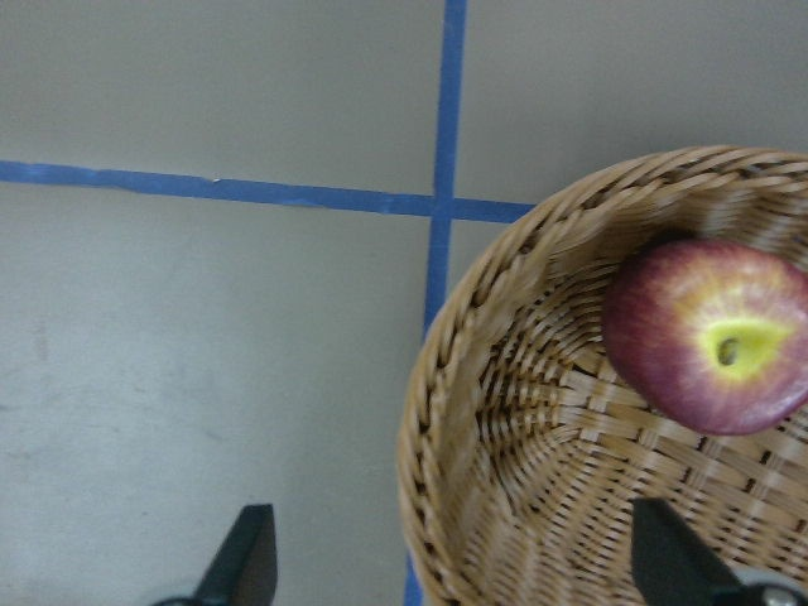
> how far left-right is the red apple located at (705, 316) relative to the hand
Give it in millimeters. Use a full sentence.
Centering the tool tip on the red apple located at (705, 316) calls for a sideways translation of 93 millimeters right.
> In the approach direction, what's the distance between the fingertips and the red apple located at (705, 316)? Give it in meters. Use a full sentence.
The red apple located at (705, 316) lies ahead of the gripper tips, along the gripper axis, by 0.053 meters.
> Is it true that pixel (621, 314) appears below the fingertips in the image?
No.
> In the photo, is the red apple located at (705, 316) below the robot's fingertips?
No.
